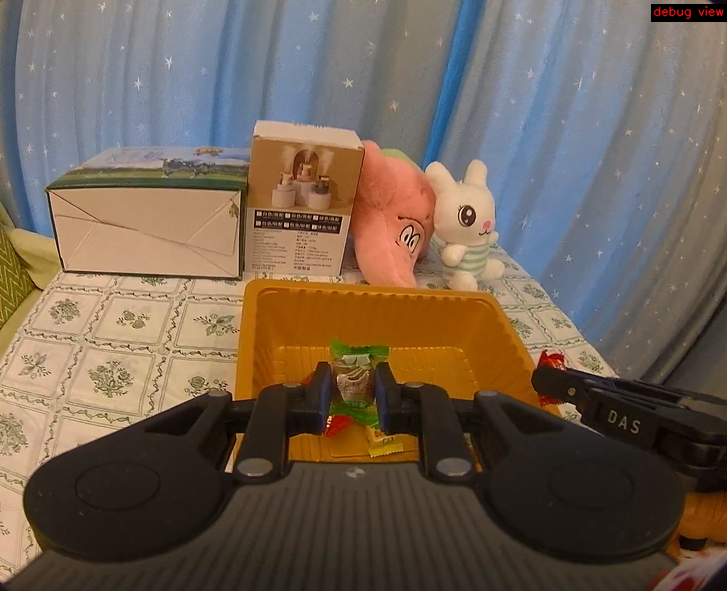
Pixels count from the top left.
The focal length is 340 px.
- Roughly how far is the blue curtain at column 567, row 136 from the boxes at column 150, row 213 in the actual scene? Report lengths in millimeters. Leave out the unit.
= 814
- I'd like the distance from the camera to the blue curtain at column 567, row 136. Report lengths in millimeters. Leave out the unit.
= 606
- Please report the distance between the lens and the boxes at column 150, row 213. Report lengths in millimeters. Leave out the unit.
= 342
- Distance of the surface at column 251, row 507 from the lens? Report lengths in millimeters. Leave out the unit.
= 48
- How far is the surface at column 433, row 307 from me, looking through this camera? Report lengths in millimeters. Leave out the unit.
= 355
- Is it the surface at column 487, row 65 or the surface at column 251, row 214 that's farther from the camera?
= surface at column 487, row 65
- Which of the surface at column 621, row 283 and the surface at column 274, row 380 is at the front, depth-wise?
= surface at column 274, row 380
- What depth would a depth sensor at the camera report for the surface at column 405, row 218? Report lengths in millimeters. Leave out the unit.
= 455
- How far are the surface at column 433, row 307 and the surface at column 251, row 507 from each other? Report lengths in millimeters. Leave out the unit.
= 323
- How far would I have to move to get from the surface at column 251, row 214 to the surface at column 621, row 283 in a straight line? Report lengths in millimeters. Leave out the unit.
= 1072
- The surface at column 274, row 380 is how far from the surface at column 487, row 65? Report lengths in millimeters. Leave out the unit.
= 618
